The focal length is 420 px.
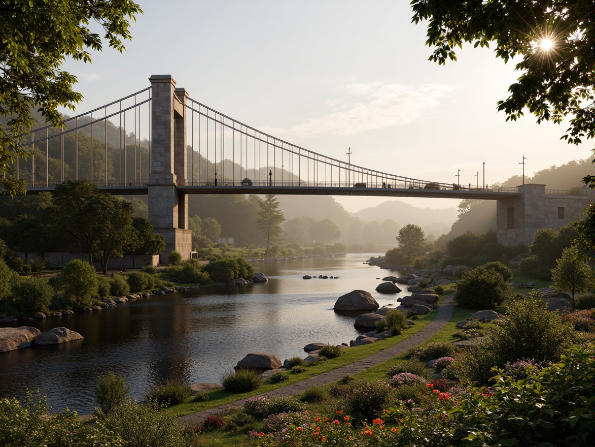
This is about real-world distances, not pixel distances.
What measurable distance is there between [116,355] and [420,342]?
51.8 ft

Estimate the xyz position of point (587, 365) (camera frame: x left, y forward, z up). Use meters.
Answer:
(-4.02, 5.85, -1.97)

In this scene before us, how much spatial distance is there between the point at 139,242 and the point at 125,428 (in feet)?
165

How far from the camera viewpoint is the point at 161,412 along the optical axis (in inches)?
372

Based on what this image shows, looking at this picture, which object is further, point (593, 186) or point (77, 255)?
point (77, 255)

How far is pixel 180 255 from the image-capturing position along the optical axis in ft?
206

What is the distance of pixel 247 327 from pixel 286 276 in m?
42.2

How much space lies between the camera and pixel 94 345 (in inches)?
961

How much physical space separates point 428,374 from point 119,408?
9.89m

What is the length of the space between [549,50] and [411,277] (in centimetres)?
5705

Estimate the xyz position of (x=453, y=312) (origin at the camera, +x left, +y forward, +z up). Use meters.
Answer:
(-10.88, 29.55, -6.22)

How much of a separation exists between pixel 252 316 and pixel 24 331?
51.0 feet

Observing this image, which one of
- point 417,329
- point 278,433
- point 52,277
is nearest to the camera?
point 278,433

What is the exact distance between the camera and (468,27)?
8.25 meters

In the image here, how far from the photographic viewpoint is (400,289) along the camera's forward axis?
50.3m

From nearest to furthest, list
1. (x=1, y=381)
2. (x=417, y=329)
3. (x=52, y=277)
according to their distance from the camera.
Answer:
1. (x=1, y=381)
2. (x=417, y=329)
3. (x=52, y=277)

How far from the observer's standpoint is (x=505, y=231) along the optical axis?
77.3 metres

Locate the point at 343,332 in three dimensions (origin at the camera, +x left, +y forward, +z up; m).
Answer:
(-3.02, 27.67, -7.15)

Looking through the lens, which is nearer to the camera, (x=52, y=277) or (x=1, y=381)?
(x=1, y=381)

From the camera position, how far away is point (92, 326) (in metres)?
29.5

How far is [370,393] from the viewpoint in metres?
11.6

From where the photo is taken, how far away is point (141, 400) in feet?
51.6
